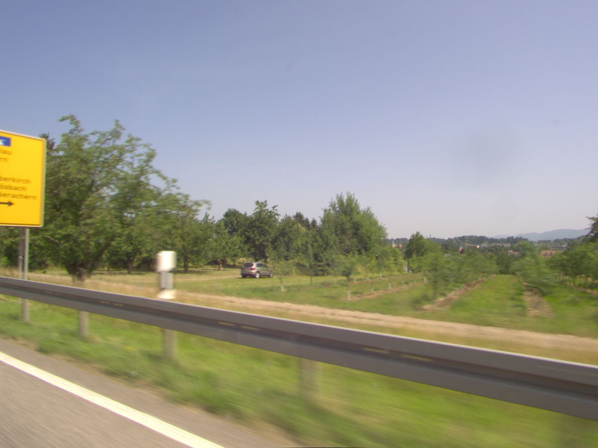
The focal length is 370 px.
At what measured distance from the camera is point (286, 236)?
5341 centimetres

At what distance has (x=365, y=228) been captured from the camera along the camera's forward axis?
54779mm

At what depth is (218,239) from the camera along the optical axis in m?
46.5

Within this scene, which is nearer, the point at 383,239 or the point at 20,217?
the point at 20,217

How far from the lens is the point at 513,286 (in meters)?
33.9

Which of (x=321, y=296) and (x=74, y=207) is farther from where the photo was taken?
(x=321, y=296)

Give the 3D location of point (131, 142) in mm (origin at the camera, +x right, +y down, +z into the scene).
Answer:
(-6408, -3016, 14667)

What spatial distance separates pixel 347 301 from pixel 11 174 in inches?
573

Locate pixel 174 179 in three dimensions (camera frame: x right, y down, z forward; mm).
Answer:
(-4863, -1687, 14803)

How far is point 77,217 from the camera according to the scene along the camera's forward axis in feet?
50.7

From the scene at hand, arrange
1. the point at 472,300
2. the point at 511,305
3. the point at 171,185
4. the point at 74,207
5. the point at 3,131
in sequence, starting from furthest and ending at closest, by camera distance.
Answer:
the point at 472,300
the point at 511,305
the point at 74,207
the point at 171,185
the point at 3,131

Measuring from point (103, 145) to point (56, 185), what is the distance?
2455 mm

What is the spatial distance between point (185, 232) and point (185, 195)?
943 inches

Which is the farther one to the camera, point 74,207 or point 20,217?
point 74,207

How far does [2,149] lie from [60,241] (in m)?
5.67

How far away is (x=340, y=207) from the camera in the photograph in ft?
190

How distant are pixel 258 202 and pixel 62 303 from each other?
47643 millimetres

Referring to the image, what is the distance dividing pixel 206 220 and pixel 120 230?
3027 cm

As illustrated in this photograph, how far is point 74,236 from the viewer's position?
1543 cm

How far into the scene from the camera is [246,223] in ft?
175

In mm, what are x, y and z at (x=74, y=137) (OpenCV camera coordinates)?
(-8410, -3108, 14478)

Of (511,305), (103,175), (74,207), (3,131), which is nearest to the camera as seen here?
(3,131)

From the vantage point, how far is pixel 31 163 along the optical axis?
459 inches
